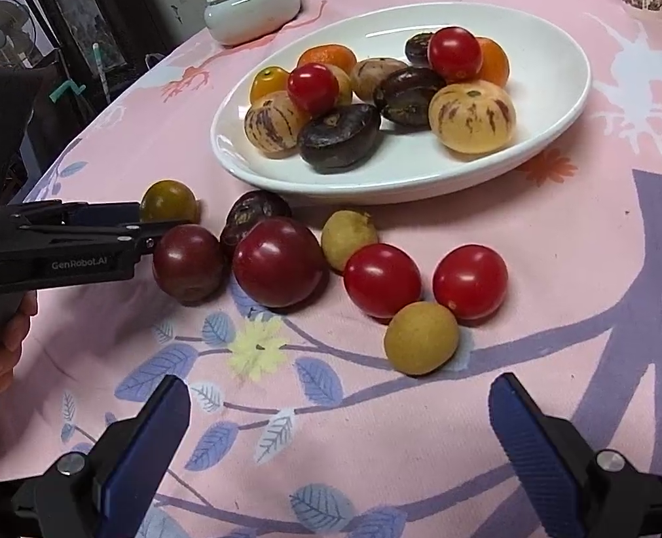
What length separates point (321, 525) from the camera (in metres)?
0.122

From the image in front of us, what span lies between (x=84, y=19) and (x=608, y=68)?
1774mm

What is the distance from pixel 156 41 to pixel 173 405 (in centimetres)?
159.7

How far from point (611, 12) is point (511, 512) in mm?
433

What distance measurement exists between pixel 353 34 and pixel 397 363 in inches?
11.88

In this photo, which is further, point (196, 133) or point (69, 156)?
point (69, 156)

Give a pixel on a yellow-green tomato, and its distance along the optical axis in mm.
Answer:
(169, 200), 236 mm

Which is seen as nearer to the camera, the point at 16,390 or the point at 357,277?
the point at 357,277

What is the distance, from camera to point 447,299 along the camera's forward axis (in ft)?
0.473

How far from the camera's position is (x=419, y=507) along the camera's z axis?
117 mm

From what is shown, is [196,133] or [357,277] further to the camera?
[196,133]

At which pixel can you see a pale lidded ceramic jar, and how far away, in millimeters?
(253,6), 442 millimeters

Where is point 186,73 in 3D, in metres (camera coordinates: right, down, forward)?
(-0.201, -0.269, 0.482)

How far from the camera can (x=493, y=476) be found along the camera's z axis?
0.114 meters

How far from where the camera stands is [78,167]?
39.9 centimetres

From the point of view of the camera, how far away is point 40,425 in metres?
0.191

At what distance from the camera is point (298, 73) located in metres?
0.216

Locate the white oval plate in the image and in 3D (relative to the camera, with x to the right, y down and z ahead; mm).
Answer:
[544,58], at (148, -147, 224)

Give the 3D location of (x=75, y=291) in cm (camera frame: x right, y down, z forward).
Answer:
(-19.4, 1.7, 26.1)

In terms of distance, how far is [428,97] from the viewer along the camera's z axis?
0.655 feet
